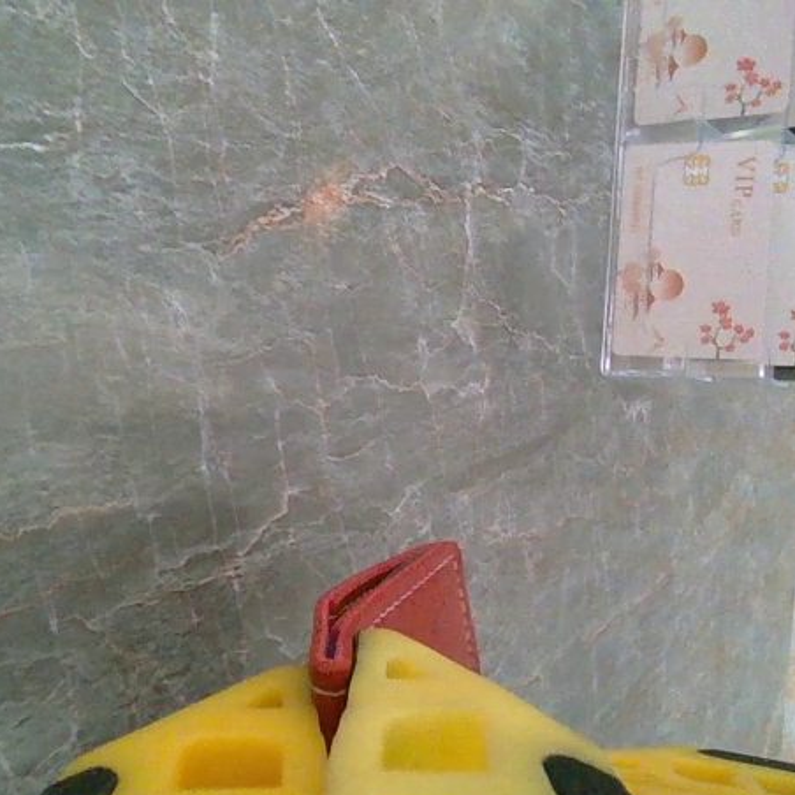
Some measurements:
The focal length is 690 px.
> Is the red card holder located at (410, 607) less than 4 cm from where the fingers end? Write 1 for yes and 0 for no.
1
